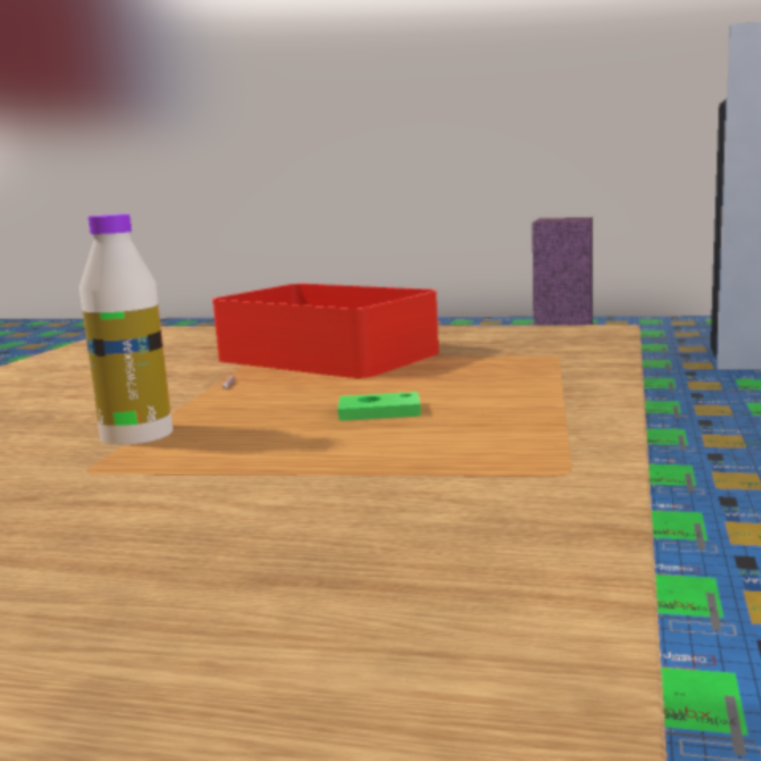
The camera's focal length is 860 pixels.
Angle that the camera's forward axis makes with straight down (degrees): 77
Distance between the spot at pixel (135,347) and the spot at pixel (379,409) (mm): 194
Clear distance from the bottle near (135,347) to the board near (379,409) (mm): 133
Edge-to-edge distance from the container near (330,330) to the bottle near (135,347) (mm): 197
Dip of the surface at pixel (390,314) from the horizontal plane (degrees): 90
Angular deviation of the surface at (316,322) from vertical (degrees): 0
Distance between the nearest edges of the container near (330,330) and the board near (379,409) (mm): 107
